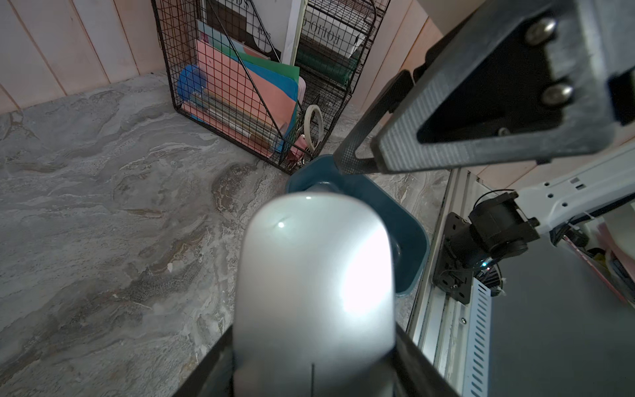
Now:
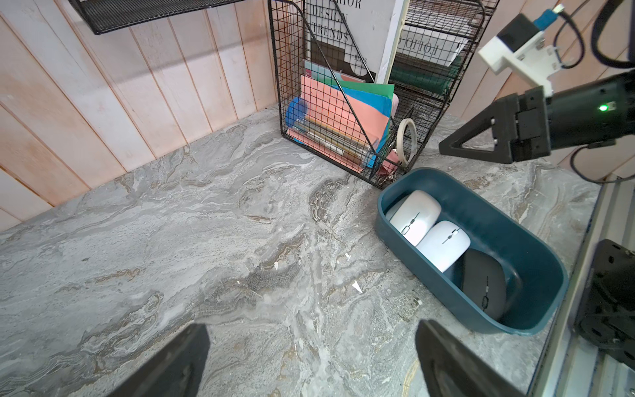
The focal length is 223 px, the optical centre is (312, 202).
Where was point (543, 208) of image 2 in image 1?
[416, 189]
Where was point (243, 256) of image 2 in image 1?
[121, 262]
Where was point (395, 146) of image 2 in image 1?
[303, 131]
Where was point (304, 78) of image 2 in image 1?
[198, 44]
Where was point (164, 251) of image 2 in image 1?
out of view
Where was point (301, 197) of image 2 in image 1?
[201, 184]
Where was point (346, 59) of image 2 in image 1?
[249, 29]
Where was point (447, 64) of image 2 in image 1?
[348, 55]
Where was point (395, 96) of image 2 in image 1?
[302, 80]
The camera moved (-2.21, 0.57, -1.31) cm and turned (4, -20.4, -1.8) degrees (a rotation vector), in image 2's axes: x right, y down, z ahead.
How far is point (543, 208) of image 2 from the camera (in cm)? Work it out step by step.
Match in image 1: (416, 189)
Lens distortion: small
Corrected for the turn = (416, 189) rotated by (-4, 20.4, 1.8) degrees = (538, 209)
Disparity in x = 538 - 543 = -5 px, too small to triangulate
Depth ≈ 43.5 cm
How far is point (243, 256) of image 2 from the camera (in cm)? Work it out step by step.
Match in image 1: (121, 262)
Lens distortion: small
Corrected for the turn = (121, 262) rotated by (-4, 20.4, 1.8) degrees = (226, 262)
Disparity in x = 226 - 243 = -17 px
Pixels from centre = 226 - 312 = -86 px
Depth = (focal length * move right - pixels from centre * move ahead) / disparity = (223 * (-2.21) - (-86) * (-1.31)) / (-17) = (-492.83 - 112.66) / (-17) = -605.49 / (-17) = 35.6 cm
